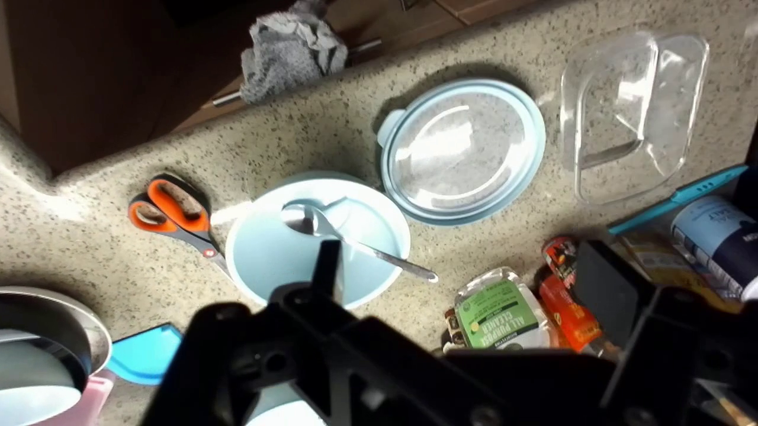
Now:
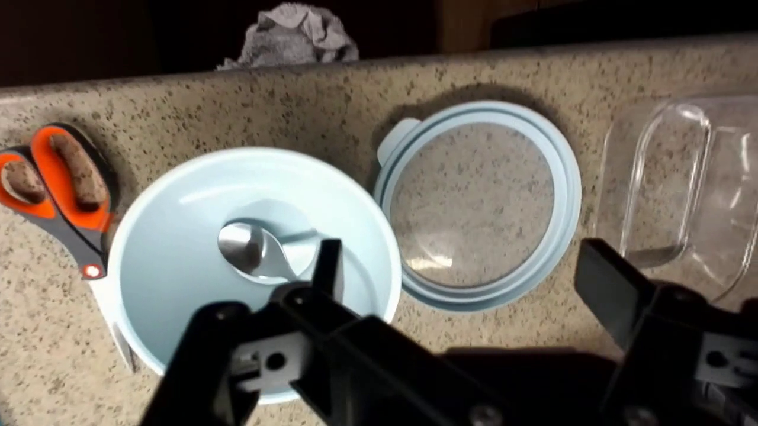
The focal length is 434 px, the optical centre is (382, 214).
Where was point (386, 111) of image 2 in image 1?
[378, 106]
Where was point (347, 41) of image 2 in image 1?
[335, 43]
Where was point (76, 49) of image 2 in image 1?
[103, 40]
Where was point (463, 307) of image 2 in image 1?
[464, 221]
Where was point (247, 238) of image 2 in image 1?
[302, 216]
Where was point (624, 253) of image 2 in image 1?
[590, 156]
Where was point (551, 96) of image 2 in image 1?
[510, 58]
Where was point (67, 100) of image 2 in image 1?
[157, 157]
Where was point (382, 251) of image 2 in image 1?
[393, 217]
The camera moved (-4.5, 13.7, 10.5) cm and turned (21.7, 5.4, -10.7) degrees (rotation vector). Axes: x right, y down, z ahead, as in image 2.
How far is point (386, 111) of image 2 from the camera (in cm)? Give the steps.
Match in image 1: (378, 106)
Lens distortion: small
Corrected for the turn = (378, 106) rotated by (-21.7, -5.4, 10.7) degrees = (342, 269)
Parallax in y = 269 - 111 = 158 px
Pixels from centre = 269 - 214 = 55 px
Depth = (focal length × move down - pixels from centre × move ahead) / parallax = (434 × 13.7 - 55 × 10.5) / 158 = (5945.8 - 577.5) / 158 = 5368.3 / 158 = 34.0 cm
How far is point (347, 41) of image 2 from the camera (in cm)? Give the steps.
Match in image 1: (335, 43)
Lens distortion: small
Corrected for the turn = (335, 43) rotated by (-21.7, -5.4, 10.7) degrees = (314, 205)
Parallax in y = 205 - 41 = 164 px
Pixels from centre = 205 - 214 = -9 px
Depth = (focal length × move down - pixels from centre × move ahead) / parallax = (434 × 13.7 - (-9) × 10.5) / 164 = (5945.8 - (-94.5)) / 164 = 6040.3 / 164 = 36.8 cm
